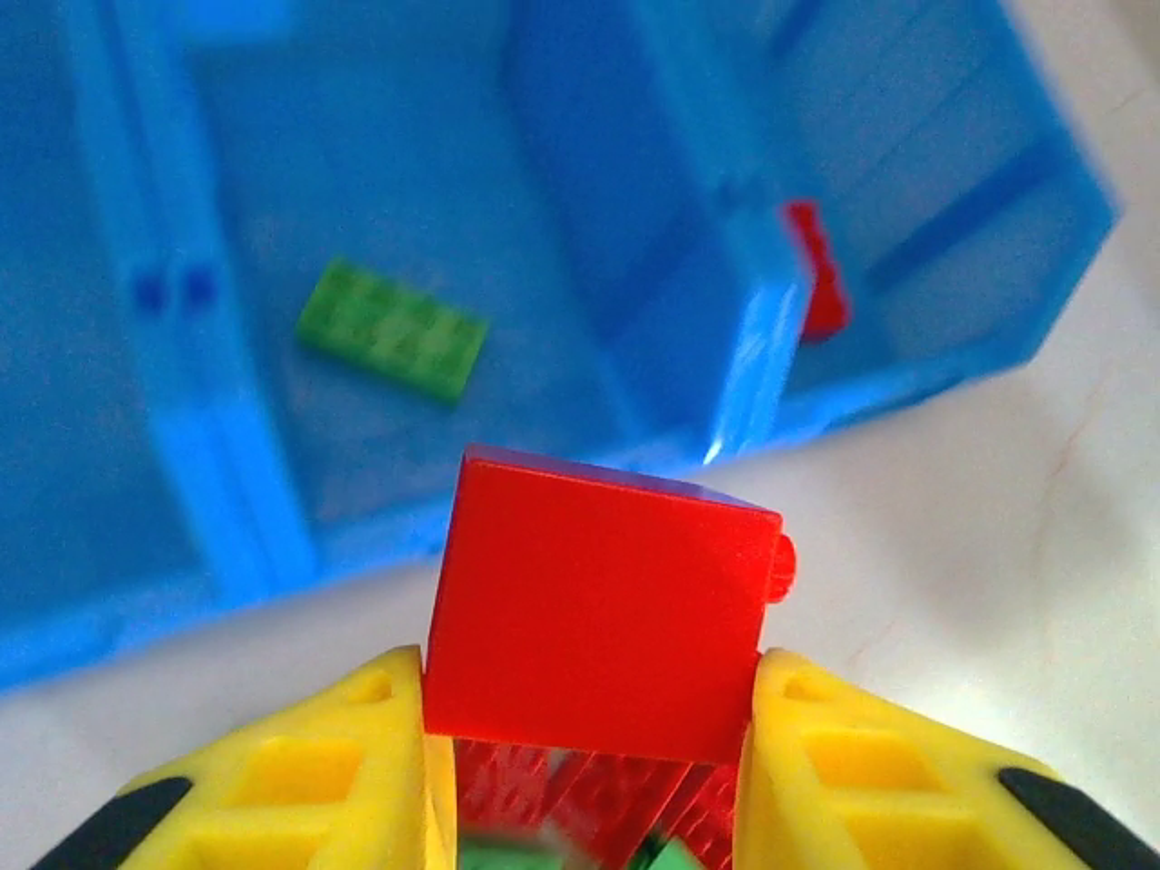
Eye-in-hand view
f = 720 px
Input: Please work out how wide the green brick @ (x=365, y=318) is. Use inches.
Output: 1.3 in
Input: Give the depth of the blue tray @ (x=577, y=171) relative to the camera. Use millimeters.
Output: 280 mm
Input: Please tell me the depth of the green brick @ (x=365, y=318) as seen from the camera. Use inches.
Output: 10.3 in
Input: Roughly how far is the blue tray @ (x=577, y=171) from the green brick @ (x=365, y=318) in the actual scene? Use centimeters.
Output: 10.0 cm
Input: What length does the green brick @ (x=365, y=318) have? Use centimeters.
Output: 6.3 cm
